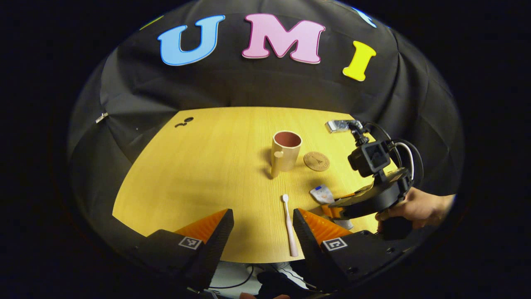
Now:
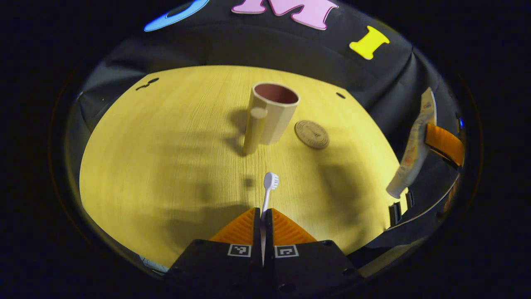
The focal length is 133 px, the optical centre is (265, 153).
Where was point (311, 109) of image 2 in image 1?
[316, 142]
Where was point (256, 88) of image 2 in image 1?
[275, 137]
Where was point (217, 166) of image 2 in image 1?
[255, 185]
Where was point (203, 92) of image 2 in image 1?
[237, 135]
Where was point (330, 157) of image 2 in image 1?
[330, 176]
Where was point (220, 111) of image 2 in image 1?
[252, 149]
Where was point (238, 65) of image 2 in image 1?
[257, 107]
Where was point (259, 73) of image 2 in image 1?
[275, 114]
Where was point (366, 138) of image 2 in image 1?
hidden
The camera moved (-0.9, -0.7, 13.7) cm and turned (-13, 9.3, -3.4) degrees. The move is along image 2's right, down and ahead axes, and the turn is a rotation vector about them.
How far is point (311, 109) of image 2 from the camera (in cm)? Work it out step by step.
Match in image 1: (316, 142)
Lens distortion: too large to triangulate
Estimated depth ≈ 34.8 cm
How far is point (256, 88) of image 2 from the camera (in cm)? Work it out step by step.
Match in image 1: (275, 137)
Lens distortion: too large to triangulate
Estimated depth ≈ 17.8 cm
